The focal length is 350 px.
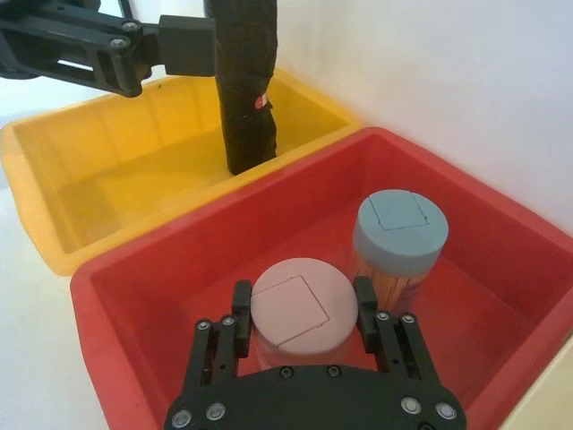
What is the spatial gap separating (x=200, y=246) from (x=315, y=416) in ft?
0.49

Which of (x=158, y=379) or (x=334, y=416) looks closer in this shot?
(x=334, y=416)

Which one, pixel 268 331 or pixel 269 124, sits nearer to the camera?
pixel 268 331

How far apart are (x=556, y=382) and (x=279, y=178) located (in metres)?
0.21

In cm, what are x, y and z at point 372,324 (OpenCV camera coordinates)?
(3.6, 4.7, 14.9)

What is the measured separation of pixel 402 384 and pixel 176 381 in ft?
0.52

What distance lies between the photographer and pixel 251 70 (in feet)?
0.87

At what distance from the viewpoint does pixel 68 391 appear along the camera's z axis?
0.21 metres

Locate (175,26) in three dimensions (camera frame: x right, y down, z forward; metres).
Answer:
(-0.037, -0.062, 0.115)

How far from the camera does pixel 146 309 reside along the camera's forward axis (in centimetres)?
22.8

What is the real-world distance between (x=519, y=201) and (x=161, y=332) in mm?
255

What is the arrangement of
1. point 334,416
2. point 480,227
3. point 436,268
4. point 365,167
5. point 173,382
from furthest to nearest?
point 365,167 > point 436,268 > point 480,227 > point 173,382 > point 334,416

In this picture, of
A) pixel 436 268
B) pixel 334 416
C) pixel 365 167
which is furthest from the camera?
pixel 365 167

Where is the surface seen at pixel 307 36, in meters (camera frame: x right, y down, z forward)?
(0.019, -0.164, 0.323)

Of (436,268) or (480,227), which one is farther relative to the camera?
(436,268)

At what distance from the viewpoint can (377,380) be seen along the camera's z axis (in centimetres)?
10.8

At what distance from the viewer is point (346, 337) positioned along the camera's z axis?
0.15 meters

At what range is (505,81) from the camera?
0.690ft

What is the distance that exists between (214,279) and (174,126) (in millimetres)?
189

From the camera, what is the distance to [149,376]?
205 millimetres

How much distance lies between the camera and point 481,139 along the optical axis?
0.779ft

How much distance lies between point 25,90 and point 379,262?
52.9cm

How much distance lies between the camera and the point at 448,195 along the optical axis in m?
0.25
